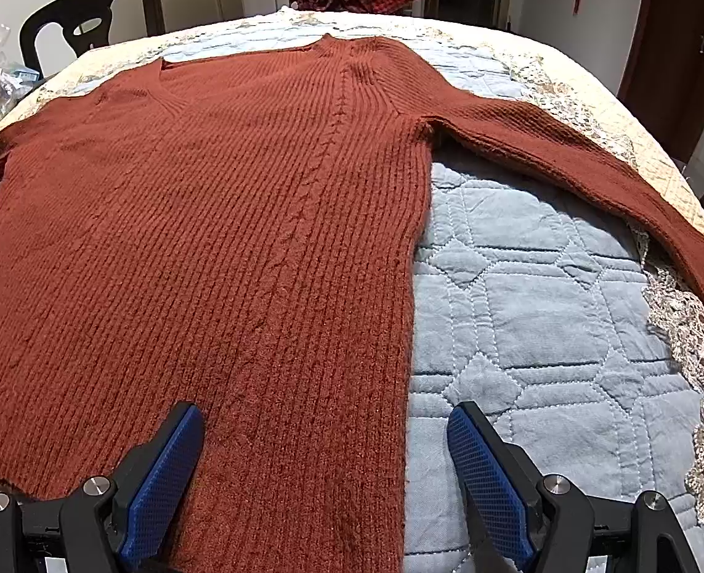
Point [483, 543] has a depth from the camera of 8.9 cm.
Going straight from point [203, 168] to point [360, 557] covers 19.0 cm.
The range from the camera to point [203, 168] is 18.6 cm.
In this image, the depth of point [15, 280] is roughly 14.0 cm.
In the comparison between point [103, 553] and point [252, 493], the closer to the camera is point [103, 553].
